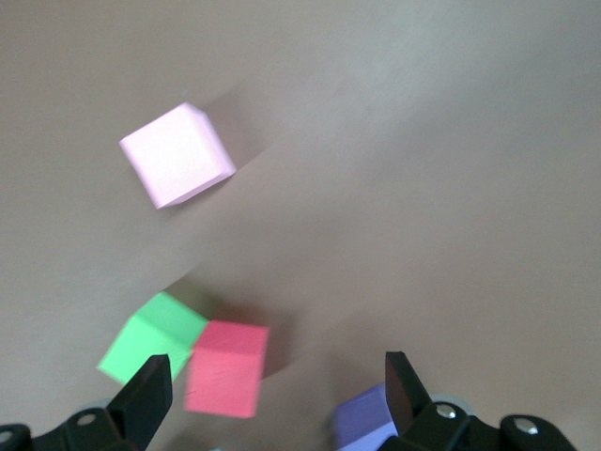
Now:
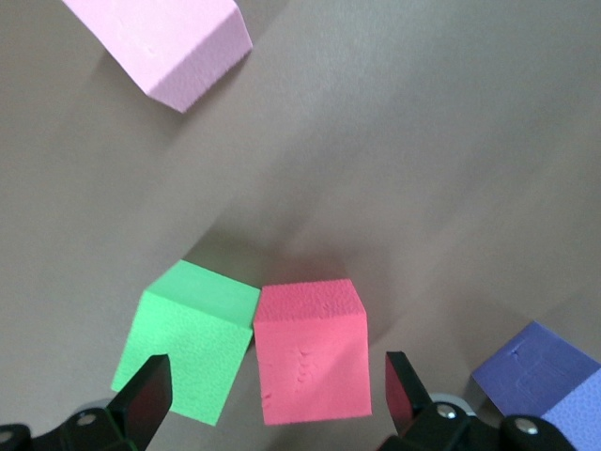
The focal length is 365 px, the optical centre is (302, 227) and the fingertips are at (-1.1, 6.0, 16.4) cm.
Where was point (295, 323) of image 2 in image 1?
[218, 352]
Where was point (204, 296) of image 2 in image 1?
[169, 321]
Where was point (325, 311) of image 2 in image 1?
[239, 348]
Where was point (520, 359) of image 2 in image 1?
[361, 406]
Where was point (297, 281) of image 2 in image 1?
[233, 321]
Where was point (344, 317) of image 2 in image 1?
[249, 355]
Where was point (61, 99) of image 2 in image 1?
[102, 181]
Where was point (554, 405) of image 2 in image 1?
[356, 439]
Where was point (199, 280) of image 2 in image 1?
[169, 309]
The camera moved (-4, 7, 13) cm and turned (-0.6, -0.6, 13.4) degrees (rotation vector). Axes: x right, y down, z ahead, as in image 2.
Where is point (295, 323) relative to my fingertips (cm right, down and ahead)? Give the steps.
Same point in image 1: (218, 352)
Lens distortion: small
Corrected for the turn = (218, 352) rotated by (0.6, 0.6, -13.4) degrees = (253, 363)
Disparity in x = 253 − 295 = -42 px
Pixels from centre = 253 − 302 = -49 px
Depth = (focal length × move right − pixels from centre × move ahead) ÷ disparity = (365 × (-4) − (-49) × 13) ÷ (-42) = (-1460 − (-637)) ÷ (-42) = -823 ÷ (-42) = 19.6 cm
Right of the camera = (x − centre x) × depth ÷ focal length = (295 − 302) × 19.6 ÷ 365 = -0.4 cm
Down from the camera = (y − centre y) × depth ÷ focal length = (323 − 227) × 19.6 ÷ 365 = 5.2 cm
Offset = (right, down, depth) − fingertips = (-0.4, 5.2, 19.6) − (-1.1, 6.0, 16.4) = (0.7, -0.8, 3.2) cm
Is that point where the fingertips would close? no
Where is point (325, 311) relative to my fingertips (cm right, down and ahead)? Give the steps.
Same point in image 1: (239, 348)
Lens distortion: small
Corrected for the turn = (239, 348) rotated by (0.6, 0.6, -13.4) degrees = (272, 354)
Disparity in x = 272 − 325 = -53 px
Pixels from centre = 272 − 302 = -30 px
Depth = (focal length × move right − pixels from centre × move ahead) ÷ disparity = (365 × (-4) − (-30) × 13) ÷ (-53) = (-1460 − (-390)) ÷ (-53) = -1070 ÷ (-53) = 20.2 cm
Right of the camera = (x − centre x) × depth ÷ focal length = (325 − 302) × 20.2 ÷ 365 = 1.3 cm
Down from the camera = (y − centre y) × depth ÷ focal length = (311 − 227) × 20.2 ÷ 365 = 4.6 cm
Offset = (right, down, depth) − fingertips = (1.3, 4.6, 20.2) − (-1.1, 6.0, 16.4) = (2.4, -1.4, 3.8) cm
Is that point where the fingertips would close? no
